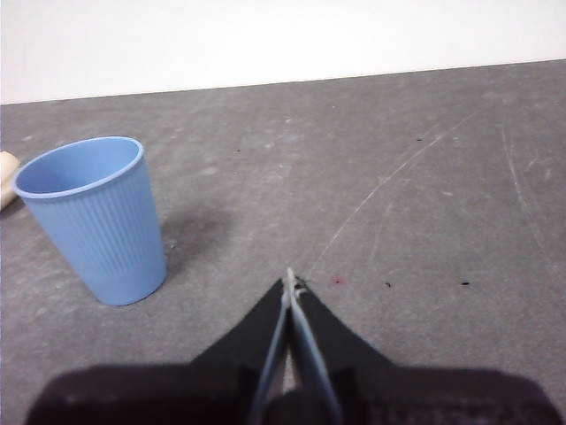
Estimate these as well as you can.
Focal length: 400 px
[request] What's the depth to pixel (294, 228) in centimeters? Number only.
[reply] 36.1
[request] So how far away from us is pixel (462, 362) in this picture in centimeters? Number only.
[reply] 23.5
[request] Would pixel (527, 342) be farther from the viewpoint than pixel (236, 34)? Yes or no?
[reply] no
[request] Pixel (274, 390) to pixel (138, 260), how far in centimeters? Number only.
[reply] 22.0
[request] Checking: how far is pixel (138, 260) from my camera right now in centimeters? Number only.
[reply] 29.3
